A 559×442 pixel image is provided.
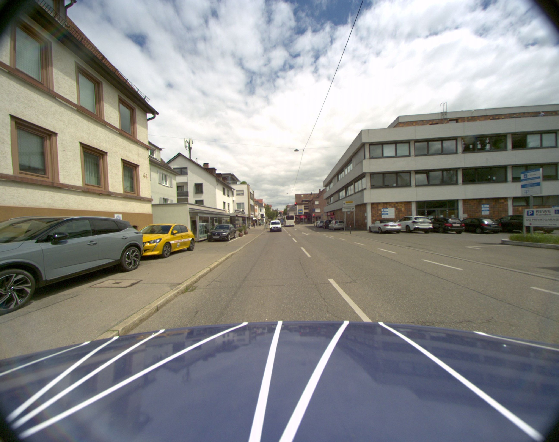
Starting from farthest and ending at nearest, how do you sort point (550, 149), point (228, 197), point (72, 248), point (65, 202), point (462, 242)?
point (228, 197) → point (550, 149) → point (462, 242) → point (65, 202) → point (72, 248)

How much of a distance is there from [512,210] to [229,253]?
32.4 m

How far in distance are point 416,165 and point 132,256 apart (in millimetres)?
27561

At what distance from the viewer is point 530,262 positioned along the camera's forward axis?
6.66m

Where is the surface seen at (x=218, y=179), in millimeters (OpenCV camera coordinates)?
(-10314, -7209, 32488)

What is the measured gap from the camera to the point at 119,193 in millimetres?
8734

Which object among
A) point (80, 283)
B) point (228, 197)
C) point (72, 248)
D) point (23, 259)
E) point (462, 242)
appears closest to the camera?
point (23, 259)

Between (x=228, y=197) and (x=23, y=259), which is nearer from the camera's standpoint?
(x=23, y=259)

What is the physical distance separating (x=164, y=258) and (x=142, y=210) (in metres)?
3.39

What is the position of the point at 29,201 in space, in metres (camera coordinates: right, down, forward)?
(-7.10, -0.62, 5.56)

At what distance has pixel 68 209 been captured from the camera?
6.58 m

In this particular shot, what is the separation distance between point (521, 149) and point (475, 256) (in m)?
26.5

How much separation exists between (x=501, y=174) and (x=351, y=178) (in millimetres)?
16778

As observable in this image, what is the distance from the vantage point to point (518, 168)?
74.6 feet

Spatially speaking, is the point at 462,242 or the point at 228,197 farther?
the point at 228,197

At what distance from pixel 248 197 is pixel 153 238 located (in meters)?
41.3

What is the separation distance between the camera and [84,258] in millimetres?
4410

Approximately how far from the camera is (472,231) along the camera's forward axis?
20101 mm

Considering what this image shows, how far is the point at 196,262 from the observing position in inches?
306

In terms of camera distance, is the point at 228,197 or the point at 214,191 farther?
the point at 228,197

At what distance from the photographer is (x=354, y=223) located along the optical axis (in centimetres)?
3025

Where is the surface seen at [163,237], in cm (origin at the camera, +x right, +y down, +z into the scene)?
(-496, 62, 833)

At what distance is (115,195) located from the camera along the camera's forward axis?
8493 mm
